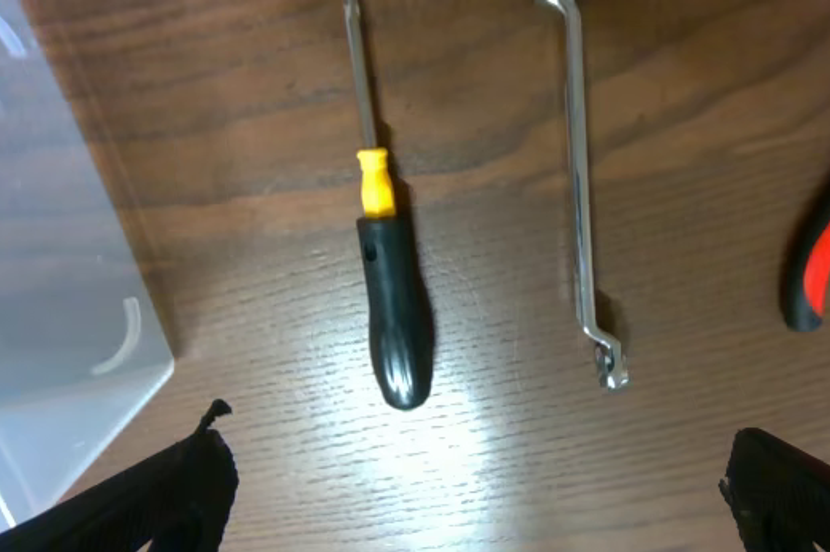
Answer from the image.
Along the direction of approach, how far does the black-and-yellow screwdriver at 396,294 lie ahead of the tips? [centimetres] 9.6 centimetres
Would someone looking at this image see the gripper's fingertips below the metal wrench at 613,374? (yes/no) yes
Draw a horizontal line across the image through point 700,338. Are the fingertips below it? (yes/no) yes
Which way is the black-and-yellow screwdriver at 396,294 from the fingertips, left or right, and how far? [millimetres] left 29 millimetres
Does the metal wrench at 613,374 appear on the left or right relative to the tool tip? right
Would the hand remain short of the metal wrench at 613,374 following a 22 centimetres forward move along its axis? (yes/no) no
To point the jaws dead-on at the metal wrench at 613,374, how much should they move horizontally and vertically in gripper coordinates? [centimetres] right 5.2 centimetres and down 4.2 centimetres
